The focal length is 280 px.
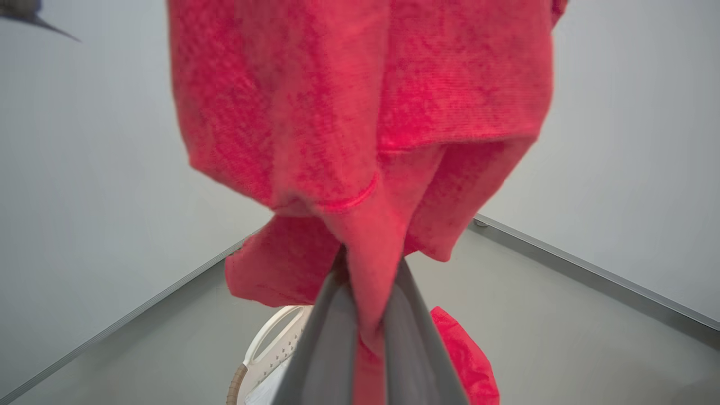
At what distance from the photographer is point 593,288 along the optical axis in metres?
0.60

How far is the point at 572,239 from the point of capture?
21.44 inches

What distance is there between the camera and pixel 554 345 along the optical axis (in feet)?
1.67

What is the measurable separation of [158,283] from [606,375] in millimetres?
832

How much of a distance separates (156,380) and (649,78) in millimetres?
910

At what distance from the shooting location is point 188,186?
0.48 m

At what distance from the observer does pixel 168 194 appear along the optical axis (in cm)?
45.8

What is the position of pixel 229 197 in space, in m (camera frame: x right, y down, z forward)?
(-0.260, -0.008, 0.549)

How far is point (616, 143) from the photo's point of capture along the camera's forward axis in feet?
1.40

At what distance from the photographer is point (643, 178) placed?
0.42 m

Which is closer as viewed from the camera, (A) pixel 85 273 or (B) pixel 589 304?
(A) pixel 85 273

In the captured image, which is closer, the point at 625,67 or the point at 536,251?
the point at 625,67

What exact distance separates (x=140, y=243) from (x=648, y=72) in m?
0.82

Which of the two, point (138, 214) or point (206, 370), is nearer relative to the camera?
point (138, 214)

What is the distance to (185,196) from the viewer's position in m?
0.48

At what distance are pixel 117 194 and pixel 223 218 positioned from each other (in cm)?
18.5

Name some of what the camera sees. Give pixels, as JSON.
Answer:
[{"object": "basket", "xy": [270, 342]}]

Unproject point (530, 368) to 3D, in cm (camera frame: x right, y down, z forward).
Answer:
(30.5, 29.8, 48.1)
